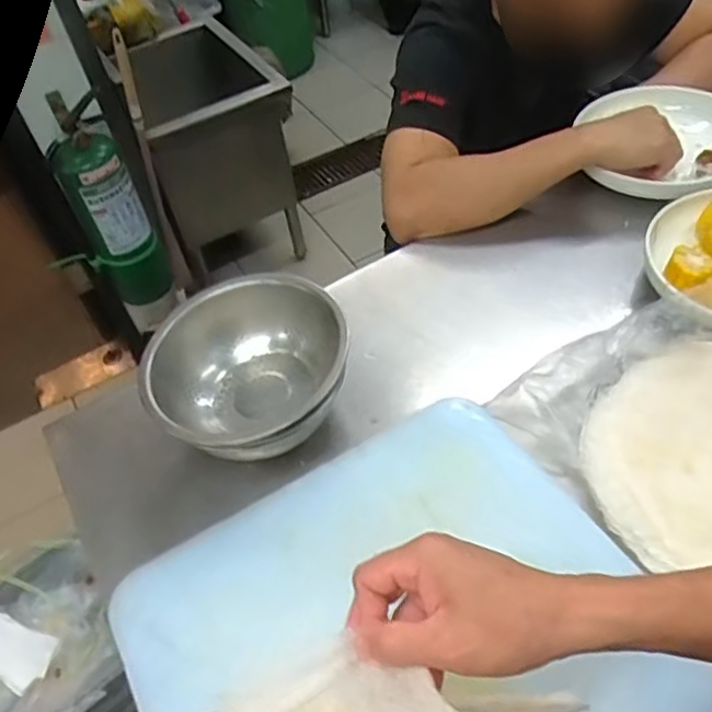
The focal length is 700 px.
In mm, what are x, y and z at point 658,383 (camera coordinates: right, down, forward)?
(299, 28, 687)

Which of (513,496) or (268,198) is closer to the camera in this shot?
(513,496)

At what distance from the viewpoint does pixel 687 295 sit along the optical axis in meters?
0.712

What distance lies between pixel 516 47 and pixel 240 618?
0.806m

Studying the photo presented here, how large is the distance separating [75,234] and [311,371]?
1.136 m

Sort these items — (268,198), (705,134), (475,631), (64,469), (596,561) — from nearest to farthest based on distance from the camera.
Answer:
(475,631), (596,561), (64,469), (705,134), (268,198)

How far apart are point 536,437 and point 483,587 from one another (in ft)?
1.063

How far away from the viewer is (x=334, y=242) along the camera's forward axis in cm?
220.4

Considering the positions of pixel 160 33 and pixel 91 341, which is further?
pixel 91 341

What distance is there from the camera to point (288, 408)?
72.8 centimetres

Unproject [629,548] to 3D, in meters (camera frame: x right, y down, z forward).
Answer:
(0.231, 0.162, 0.588)

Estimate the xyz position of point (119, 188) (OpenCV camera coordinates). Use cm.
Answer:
(-50.2, -35.5, 147.9)

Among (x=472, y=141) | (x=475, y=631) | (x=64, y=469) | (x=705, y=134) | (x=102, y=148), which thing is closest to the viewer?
(x=475, y=631)

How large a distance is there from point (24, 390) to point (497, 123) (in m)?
1.927

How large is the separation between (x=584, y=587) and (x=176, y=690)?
1.157ft

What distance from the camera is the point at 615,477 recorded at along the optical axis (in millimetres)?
630

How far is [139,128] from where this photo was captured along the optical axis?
5.082 ft

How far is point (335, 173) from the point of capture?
2.491 metres

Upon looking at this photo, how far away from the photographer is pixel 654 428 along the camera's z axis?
2.152 feet

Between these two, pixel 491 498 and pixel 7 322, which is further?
pixel 7 322

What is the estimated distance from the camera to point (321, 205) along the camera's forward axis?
2.141 metres

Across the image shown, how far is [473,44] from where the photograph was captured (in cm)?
97.2

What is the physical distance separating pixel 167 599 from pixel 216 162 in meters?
1.457
